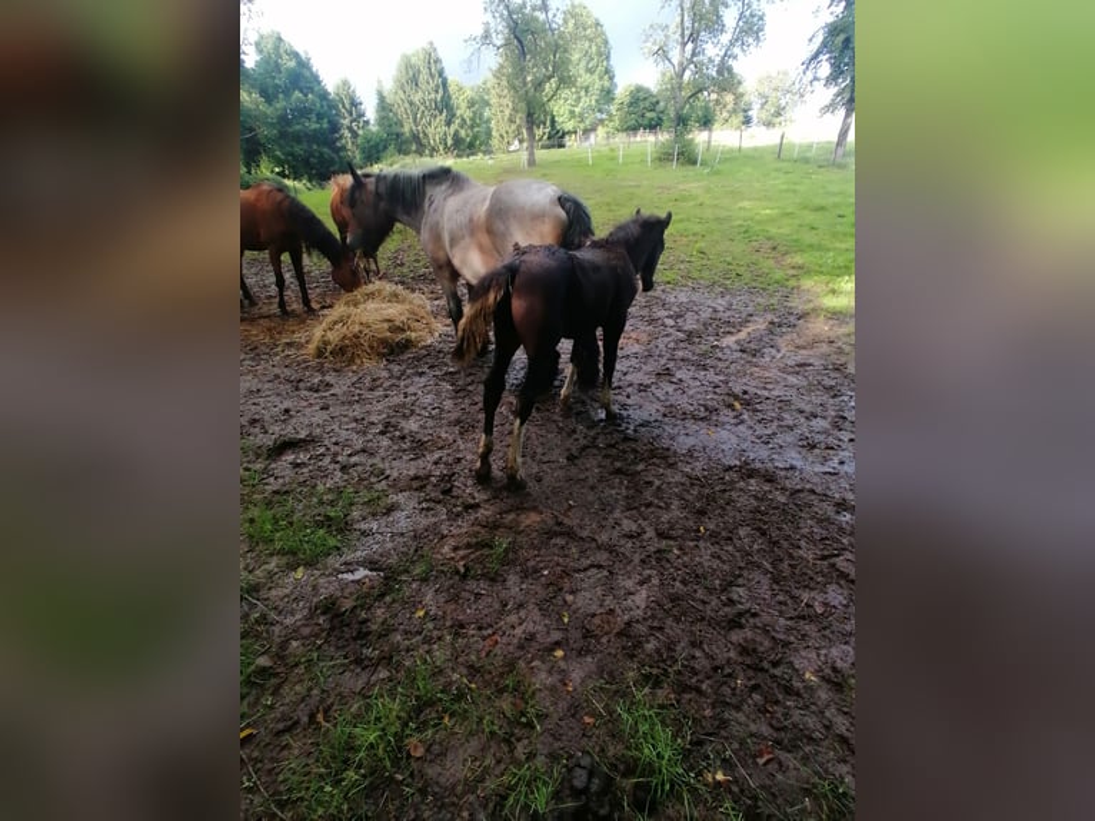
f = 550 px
Between the hay pile and the bay horse seen at column 553, row 316, the greater distance from the camera belongs to the hay pile.
